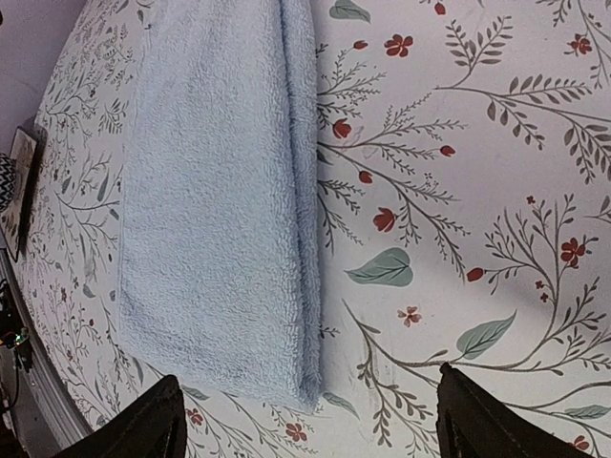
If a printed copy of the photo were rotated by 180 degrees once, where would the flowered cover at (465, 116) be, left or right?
left
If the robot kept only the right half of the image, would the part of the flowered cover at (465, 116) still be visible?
yes
